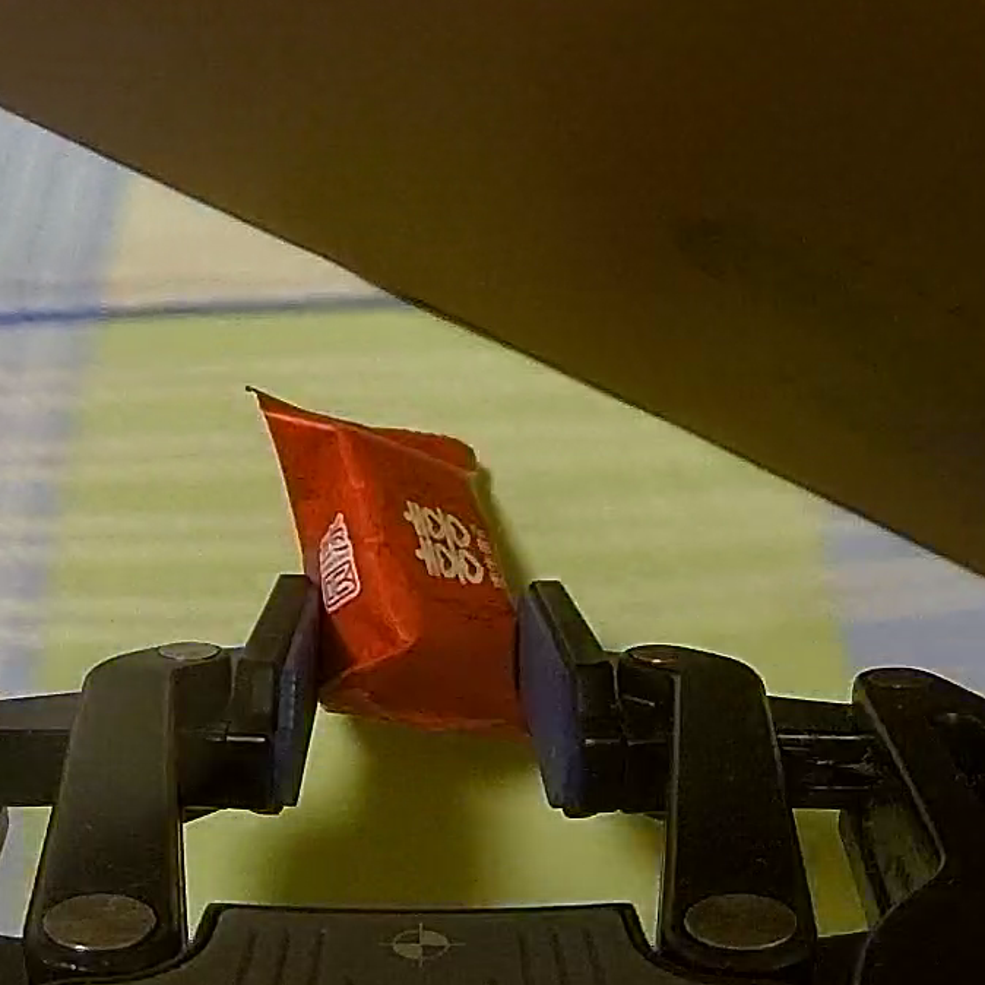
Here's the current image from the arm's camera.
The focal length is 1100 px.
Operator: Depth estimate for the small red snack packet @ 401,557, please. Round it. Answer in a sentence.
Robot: The small red snack packet @ 401,557 sits 14 cm from the camera.
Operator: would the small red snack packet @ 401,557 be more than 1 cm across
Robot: yep
